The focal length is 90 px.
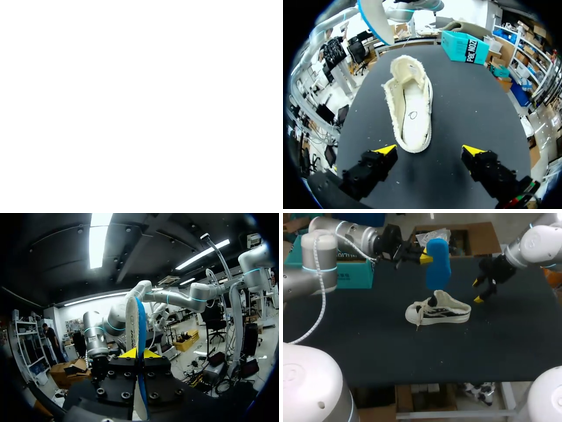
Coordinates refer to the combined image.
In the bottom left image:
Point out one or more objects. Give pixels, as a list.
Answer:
- insole (136, 335)

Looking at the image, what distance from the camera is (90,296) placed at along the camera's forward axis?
396.8 centimetres

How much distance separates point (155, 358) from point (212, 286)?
0.76m

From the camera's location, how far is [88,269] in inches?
110.25

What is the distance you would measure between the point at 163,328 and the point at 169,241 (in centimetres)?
299.4

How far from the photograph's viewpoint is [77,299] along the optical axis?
3.71 metres

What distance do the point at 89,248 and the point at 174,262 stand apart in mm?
4192

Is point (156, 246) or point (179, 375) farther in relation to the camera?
point (156, 246)

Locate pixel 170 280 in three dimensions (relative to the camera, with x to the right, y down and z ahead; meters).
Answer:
(1.771, -2.025, 4.948)

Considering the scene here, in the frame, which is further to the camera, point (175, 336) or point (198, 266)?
point (198, 266)

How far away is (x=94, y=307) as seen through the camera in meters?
4.41

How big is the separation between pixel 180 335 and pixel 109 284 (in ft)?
13.19

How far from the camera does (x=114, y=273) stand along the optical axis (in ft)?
12.55

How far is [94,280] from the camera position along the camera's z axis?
12.368 ft

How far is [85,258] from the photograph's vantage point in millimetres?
2176

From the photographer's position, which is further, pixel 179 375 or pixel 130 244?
pixel 130 244

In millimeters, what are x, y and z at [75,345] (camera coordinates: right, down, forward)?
(-2413, 1129, 2648)

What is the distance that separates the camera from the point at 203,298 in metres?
0.44
